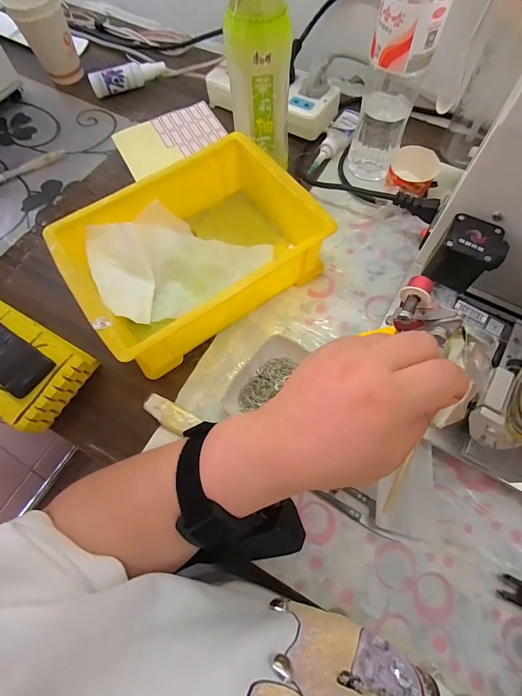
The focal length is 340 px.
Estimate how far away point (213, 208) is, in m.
0.331
